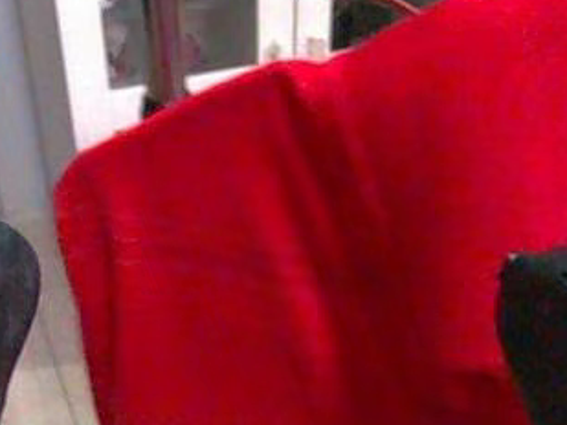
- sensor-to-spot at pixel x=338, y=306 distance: 255 millimeters
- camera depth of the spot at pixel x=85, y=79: 966 millimeters
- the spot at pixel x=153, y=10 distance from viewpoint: 381 millimeters
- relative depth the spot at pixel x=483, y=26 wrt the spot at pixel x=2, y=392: 105 millimeters
